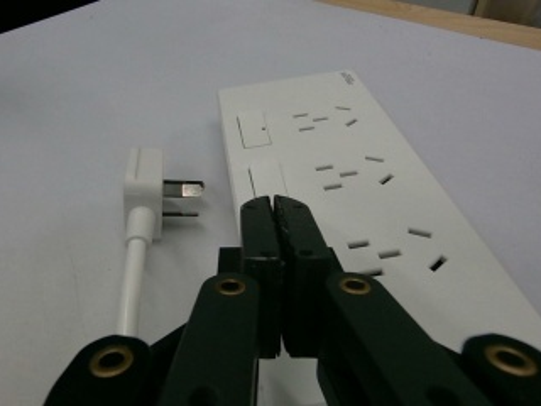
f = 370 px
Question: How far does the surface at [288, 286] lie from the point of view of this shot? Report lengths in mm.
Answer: approx. 81 mm

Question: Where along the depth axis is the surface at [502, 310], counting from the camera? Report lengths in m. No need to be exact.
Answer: approx. 0.12 m

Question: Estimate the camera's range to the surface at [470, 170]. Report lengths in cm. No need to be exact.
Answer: approx. 20 cm

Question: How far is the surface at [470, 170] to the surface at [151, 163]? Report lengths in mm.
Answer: approx. 160 mm

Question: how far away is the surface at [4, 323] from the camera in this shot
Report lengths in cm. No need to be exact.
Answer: approx. 14 cm

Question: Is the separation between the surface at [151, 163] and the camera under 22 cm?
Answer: yes

